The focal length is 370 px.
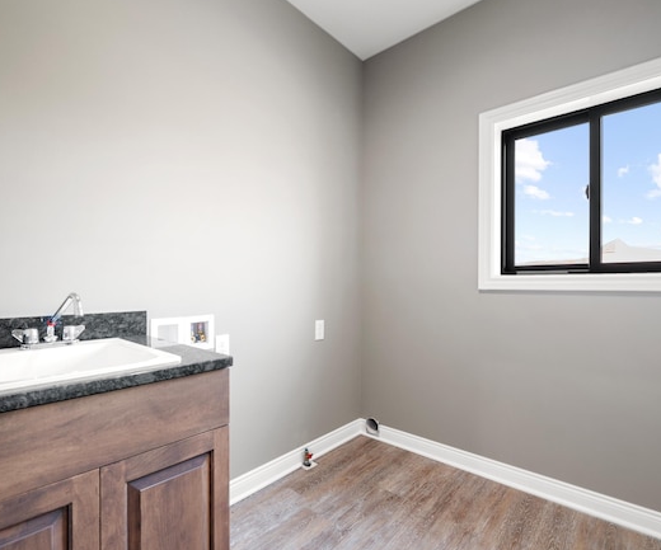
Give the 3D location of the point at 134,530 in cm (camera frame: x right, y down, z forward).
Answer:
(-47, 61, 84)

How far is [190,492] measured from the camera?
946mm

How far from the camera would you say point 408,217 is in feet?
8.07

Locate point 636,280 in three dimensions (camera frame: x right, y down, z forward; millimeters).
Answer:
(1337, 28, 1710)

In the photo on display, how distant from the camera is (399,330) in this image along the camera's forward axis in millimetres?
2484

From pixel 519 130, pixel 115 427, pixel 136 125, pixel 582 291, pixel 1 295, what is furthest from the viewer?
pixel 519 130

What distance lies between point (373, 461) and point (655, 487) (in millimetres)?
1305

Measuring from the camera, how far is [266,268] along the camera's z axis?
2.02 meters

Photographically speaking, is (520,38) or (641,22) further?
(520,38)

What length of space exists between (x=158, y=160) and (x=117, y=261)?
46 cm

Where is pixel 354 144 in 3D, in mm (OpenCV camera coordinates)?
(155, -908, 2655)

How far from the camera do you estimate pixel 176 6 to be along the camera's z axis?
164cm

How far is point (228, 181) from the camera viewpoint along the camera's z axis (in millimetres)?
1841

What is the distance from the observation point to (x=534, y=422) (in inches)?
77.6

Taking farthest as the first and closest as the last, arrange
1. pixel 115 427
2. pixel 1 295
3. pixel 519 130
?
pixel 519 130 → pixel 1 295 → pixel 115 427

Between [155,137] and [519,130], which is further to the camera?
[519,130]

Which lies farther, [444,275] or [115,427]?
[444,275]

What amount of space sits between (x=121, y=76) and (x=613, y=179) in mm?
2278

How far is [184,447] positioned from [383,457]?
1.66m

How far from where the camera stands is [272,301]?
6.75 feet

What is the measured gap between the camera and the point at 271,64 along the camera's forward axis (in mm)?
2078

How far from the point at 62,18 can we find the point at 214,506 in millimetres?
1704

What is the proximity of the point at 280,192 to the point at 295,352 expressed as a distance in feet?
3.06
